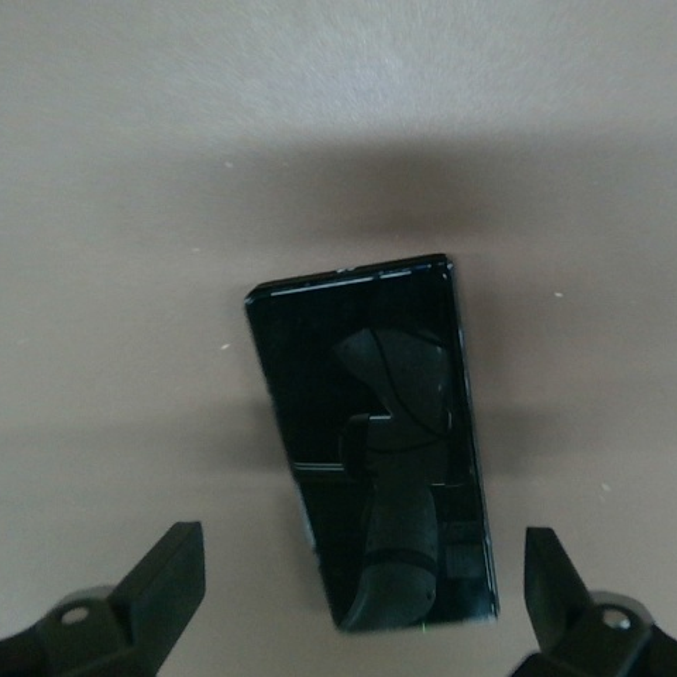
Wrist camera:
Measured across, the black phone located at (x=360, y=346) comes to 7 centimeters.
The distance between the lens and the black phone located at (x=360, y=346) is 19 centimeters.
